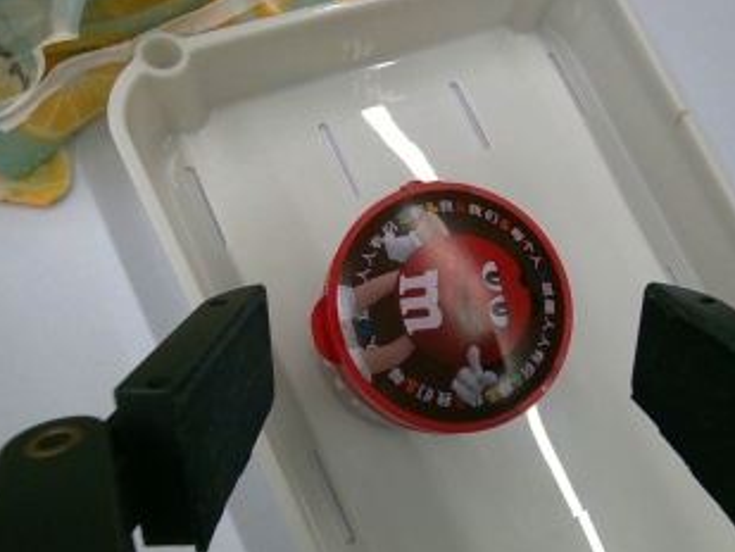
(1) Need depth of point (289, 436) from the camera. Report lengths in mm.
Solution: 187 mm
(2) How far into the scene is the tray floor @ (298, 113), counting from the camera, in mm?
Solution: 217 mm
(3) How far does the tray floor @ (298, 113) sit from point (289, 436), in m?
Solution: 0.128 m
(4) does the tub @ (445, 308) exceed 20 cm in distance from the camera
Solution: nope
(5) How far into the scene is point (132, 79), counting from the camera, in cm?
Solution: 17.0 cm
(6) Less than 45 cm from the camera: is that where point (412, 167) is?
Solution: yep
